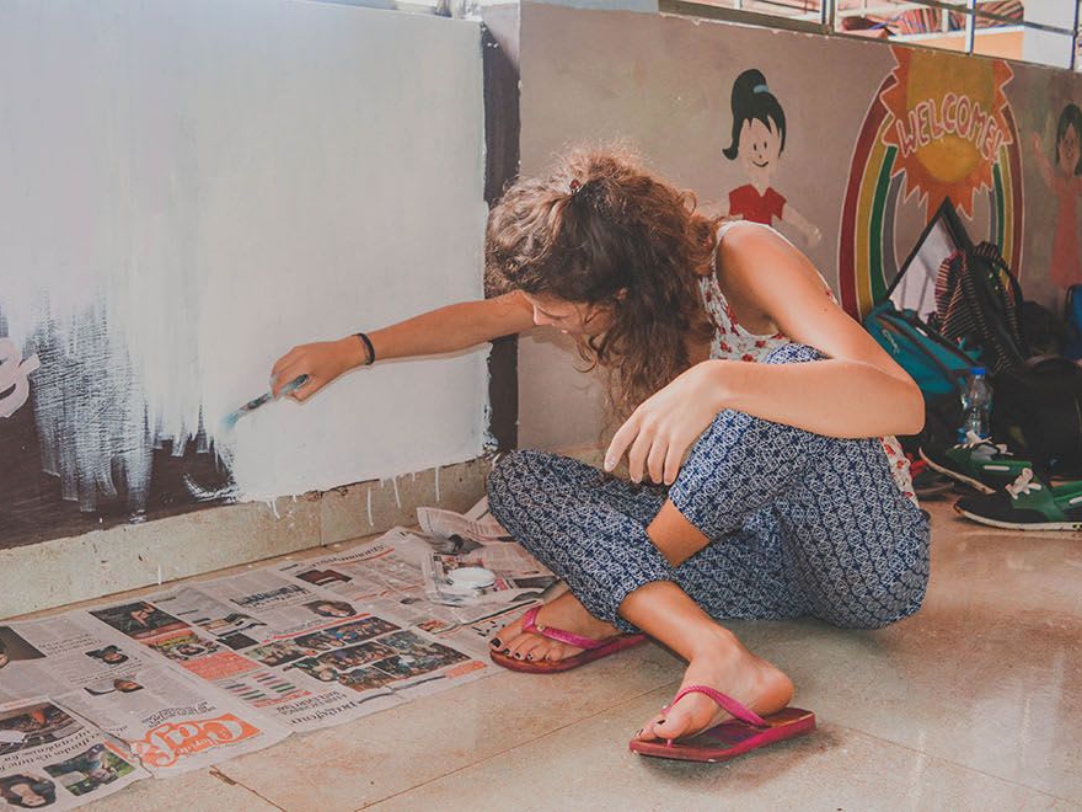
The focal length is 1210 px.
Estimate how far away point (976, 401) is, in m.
3.348
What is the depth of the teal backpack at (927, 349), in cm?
351.6
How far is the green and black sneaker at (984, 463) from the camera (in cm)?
313.1
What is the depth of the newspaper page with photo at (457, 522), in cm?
269.5
